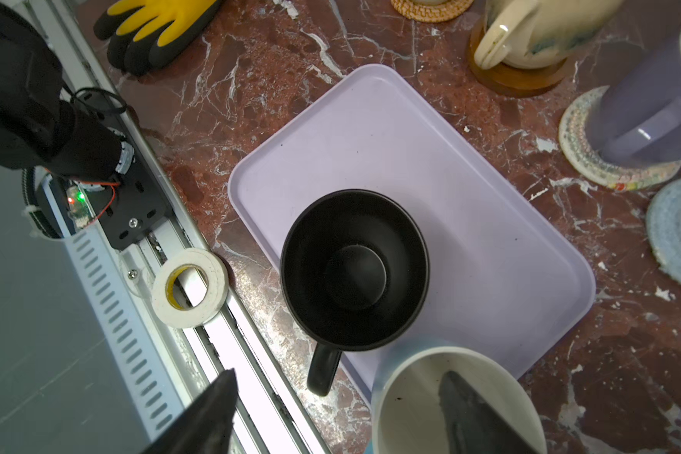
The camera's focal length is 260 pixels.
Tell me how the hand must move, in its own frame, to be at the brown wooden coaster located at (510, 81). Tell me briefly. Roughly 18.1 cm right, 10.0 cm up and 24.9 cm forward.
You're looking through the wrist camera. How would you move to aim straight at the beige mug located at (534, 31)? Answer in a sentence. Shift 16.6 cm right and 13.3 cm up.
If the hand keeps moving straight where it points, how far until the fingertips are level with the beige mug located at (534, 31)? Tell me briefly. Roughly 20.8 cm.
Is the black mug located at (353, 256) left or right of the robot hand? Tell me briefly. Going by the photo, right.
